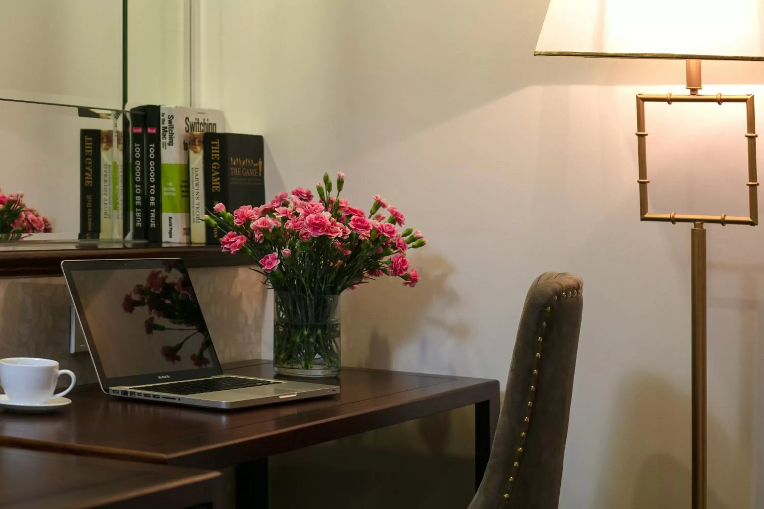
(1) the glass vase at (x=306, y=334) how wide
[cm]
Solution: Close to 10.5 cm.
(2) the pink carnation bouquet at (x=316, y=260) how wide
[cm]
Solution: Close to 29.3 cm.
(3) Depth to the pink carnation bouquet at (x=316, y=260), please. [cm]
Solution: Somewhere near 208.3 cm.
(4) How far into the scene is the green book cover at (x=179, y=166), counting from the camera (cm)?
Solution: Depth: 232.5 cm.
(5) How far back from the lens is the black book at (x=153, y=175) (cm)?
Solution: Roughly 233.0 cm.
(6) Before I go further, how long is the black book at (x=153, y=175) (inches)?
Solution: 9.4 in, roughly.
